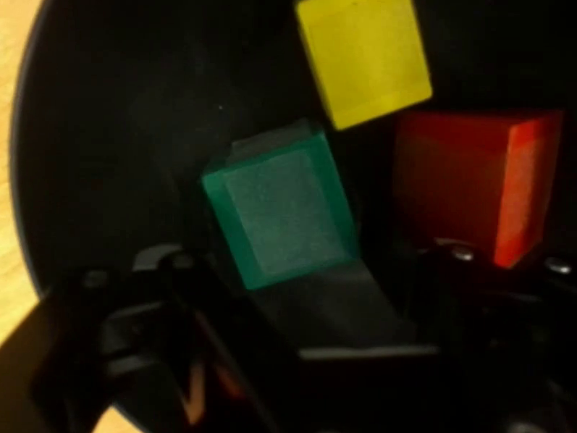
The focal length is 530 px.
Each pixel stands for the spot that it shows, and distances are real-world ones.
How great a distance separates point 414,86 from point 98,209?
0.099m

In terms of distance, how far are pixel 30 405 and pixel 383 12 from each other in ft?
0.390

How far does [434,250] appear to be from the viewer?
0.135 metres

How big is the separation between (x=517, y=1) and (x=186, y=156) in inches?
4.33

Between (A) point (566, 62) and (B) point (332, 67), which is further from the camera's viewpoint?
(A) point (566, 62)

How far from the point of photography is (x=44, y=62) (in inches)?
4.91

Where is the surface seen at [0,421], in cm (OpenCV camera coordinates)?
(-4.2, 3.0, 7.2)

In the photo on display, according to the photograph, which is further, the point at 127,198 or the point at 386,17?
the point at 127,198

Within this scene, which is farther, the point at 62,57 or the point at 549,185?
the point at 549,185

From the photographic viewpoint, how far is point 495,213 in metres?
0.145

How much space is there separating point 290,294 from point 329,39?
0.302 ft

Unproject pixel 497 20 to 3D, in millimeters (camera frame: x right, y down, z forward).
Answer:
(61, -58, 168)

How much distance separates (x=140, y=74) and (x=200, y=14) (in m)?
0.026

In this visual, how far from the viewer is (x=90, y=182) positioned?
158 millimetres

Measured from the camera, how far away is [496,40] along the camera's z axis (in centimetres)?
17.0

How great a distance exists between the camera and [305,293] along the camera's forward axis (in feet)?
0.639

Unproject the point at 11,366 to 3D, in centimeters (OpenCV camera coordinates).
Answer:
(-4.6, 2.5, 8.4)

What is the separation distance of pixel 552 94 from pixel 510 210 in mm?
48

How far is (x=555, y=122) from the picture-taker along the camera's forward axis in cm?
15.6

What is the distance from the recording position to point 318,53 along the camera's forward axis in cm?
14.1

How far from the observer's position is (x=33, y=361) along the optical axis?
0.085 meters
